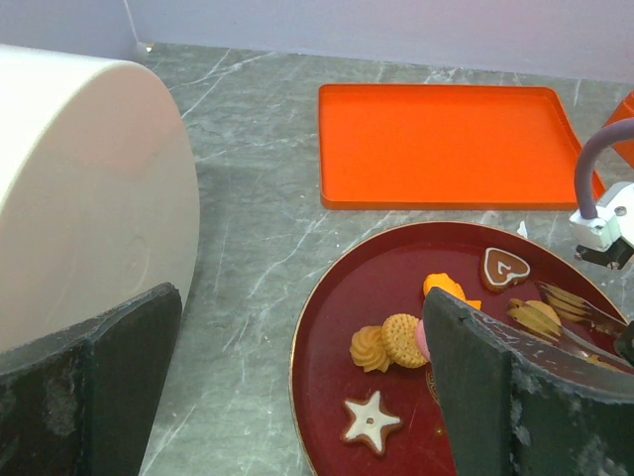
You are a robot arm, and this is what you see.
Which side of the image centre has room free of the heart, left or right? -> left
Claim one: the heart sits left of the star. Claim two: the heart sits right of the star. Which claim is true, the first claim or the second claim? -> the second claim
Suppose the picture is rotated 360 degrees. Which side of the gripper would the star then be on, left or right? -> right
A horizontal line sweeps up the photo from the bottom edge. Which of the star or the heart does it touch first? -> the star
